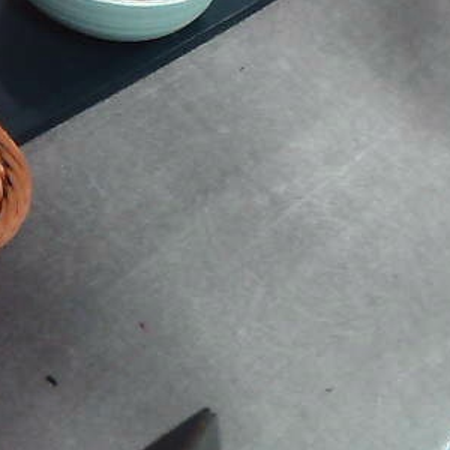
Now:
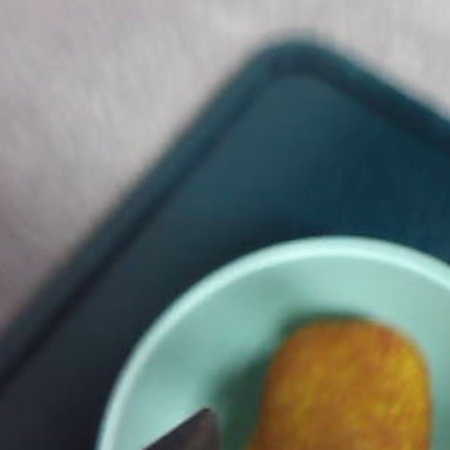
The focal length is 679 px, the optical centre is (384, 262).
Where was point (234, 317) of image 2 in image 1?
out of view
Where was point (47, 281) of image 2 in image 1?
out of view
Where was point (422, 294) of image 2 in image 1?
out of view
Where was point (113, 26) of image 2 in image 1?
out of view
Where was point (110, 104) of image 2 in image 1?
out of view
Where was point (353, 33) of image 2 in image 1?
out of view
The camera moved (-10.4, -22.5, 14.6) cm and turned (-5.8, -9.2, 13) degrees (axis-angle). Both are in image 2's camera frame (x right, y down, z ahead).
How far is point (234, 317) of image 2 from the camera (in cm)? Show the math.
Match in image 1: out of view, so can't triangulate
Depth ≈ 22.2 cm
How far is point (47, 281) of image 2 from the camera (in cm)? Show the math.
Match in image 1: out of view, so can't triangulate
Depth ≈ 24.6 cm
